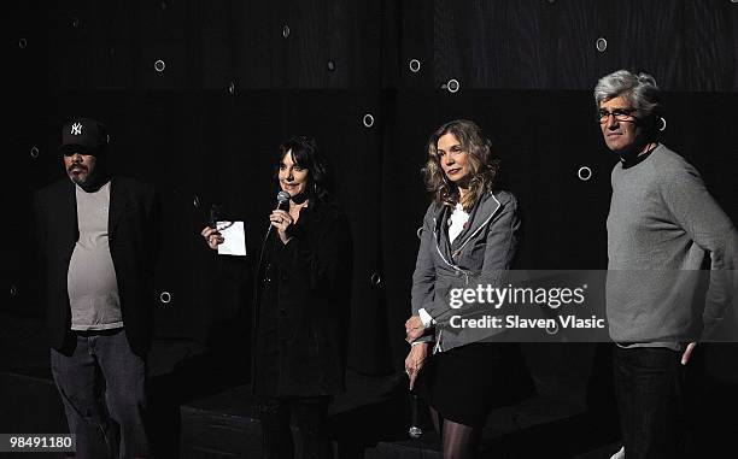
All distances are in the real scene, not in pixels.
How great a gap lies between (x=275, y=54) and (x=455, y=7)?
1181 millimetres

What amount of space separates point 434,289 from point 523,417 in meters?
1.65

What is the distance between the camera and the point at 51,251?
5449 millimetres

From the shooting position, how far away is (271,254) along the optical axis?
5035 mm

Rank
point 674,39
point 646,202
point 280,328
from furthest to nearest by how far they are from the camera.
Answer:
point 674,39 > point 280,328 > point 646,202

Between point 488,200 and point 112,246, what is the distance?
1800mm

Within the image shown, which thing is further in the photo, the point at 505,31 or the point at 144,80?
the point at 144,80

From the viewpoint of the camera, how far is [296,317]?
4992mm

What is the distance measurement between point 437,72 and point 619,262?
2.75 metres

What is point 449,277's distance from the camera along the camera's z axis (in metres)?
4.64

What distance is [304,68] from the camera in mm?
7051

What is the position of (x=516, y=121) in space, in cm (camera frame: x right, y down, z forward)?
(78, -58, 644)

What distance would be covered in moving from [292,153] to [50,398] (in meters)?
2.77

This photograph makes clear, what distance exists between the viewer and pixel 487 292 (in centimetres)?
446

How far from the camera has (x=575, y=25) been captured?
6223mm

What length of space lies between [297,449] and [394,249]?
147 centimetres

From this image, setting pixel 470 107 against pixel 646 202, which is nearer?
pixel 646 202

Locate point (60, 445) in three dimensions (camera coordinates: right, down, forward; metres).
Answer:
(-1.61, 1.13, 6.34)

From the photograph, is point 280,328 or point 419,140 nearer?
point 280,328

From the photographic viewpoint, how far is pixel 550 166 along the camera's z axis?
637 centimetres

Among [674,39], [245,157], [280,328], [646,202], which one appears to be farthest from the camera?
[245,157]

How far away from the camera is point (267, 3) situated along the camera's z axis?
23.4 feet

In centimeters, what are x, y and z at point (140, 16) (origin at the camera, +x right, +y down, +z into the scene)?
(-144, -134, 763)
